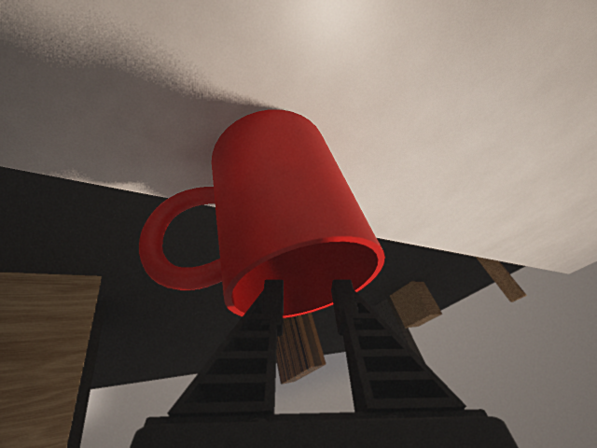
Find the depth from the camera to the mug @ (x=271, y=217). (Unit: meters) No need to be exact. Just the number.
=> 0.10
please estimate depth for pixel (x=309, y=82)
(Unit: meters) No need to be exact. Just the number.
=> 0.14
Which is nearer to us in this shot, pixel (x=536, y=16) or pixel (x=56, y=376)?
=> pixel (x=536, y=16)
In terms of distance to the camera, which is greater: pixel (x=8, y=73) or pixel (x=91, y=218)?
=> pixel (x=91, y=218)
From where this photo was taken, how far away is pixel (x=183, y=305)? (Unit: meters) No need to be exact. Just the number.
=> 2.09
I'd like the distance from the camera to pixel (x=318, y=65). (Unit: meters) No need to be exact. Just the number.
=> 0.13
